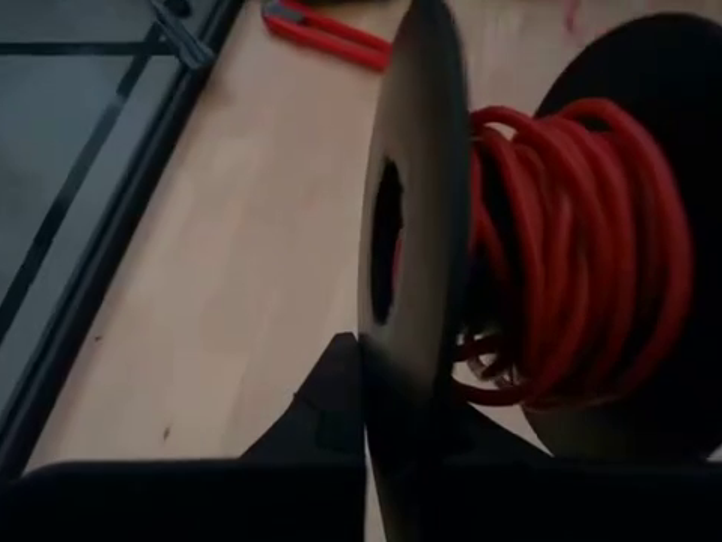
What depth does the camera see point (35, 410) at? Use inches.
11.8 inches.
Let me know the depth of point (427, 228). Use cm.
6.6 centimetres.
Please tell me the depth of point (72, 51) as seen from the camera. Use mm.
1810 millimetres.
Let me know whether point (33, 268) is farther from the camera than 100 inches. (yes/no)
No.
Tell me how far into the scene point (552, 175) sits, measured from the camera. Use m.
0.082 metres.
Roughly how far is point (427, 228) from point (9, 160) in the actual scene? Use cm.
202.2 centimetres.
